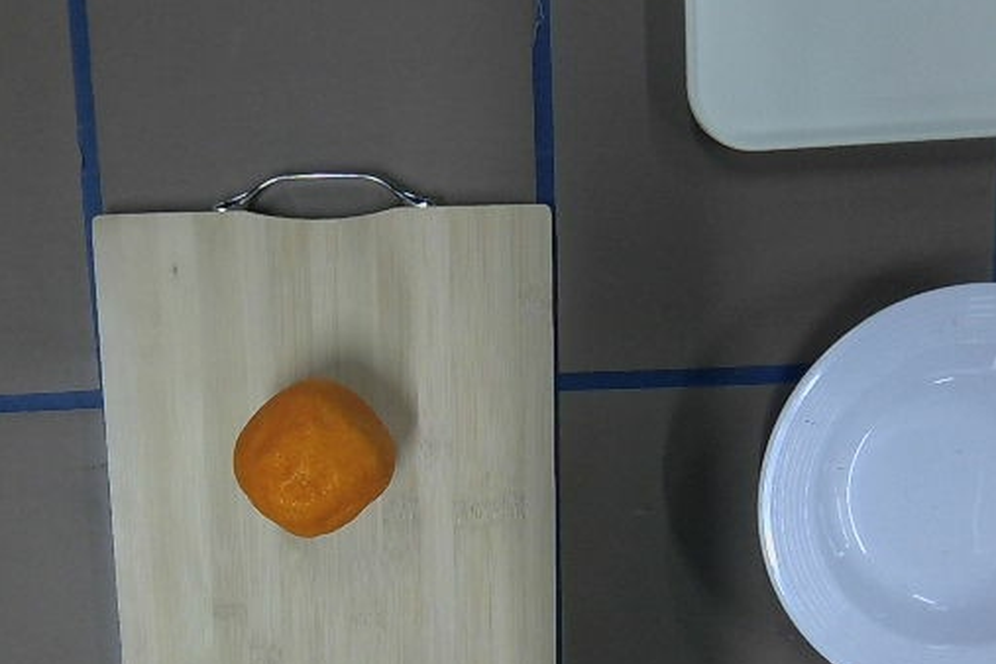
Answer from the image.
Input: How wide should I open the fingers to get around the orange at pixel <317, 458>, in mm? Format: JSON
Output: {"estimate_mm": 76}
